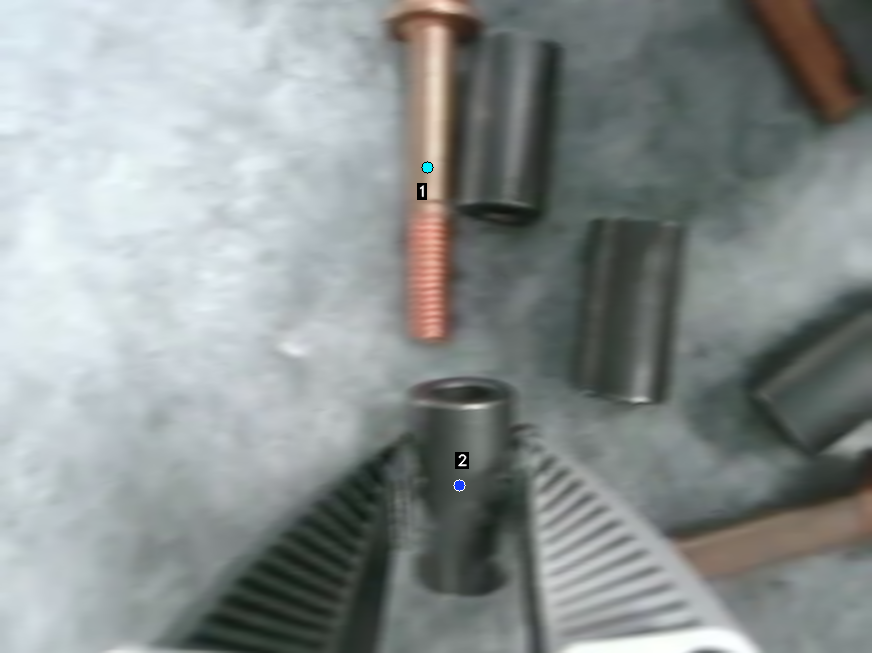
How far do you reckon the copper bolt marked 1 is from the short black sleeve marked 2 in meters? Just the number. 0.07
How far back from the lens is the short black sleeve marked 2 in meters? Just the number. 0.11
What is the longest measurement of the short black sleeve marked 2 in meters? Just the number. 0.04
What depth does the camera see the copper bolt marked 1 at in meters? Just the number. 0.14
